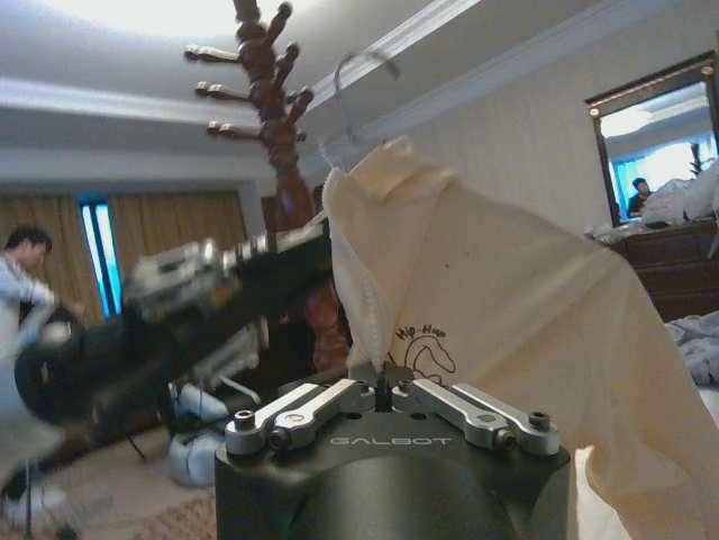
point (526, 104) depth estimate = 3.56 m.
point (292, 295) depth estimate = 0.27 m.
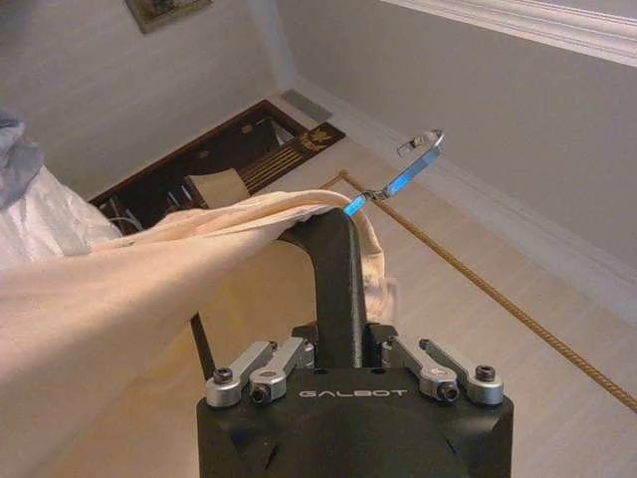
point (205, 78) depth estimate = 3.51 m.
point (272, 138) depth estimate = 3.96 m.
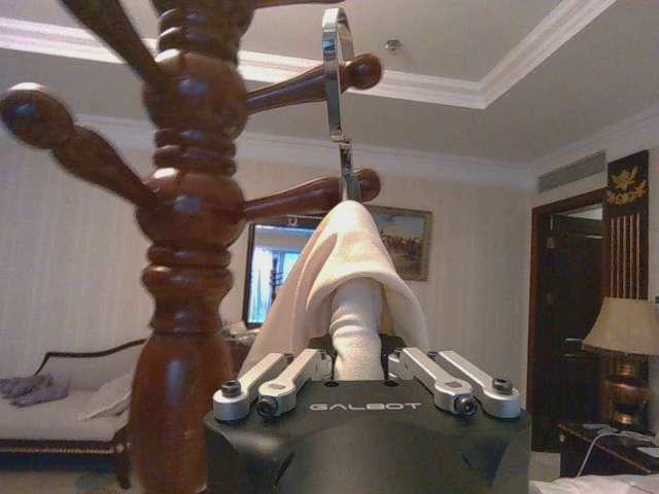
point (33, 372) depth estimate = 3.05 m.
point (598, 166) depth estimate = 2.94 m.
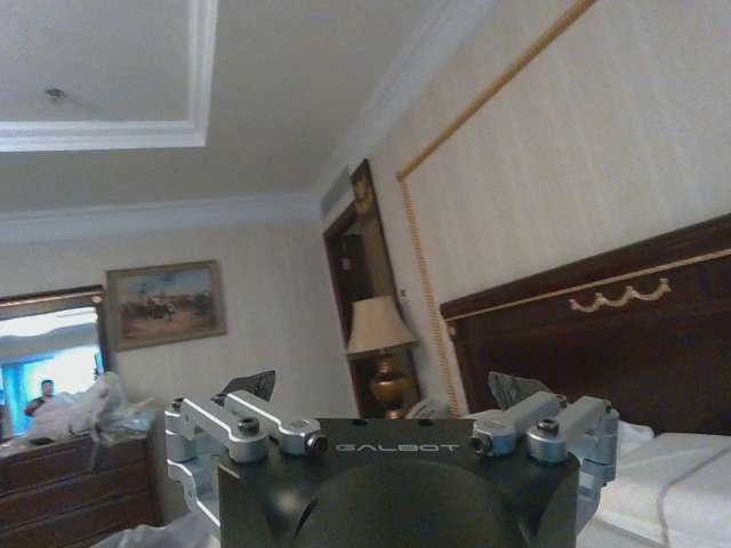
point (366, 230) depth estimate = 3.14 m.
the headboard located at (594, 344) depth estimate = 1.50 m.
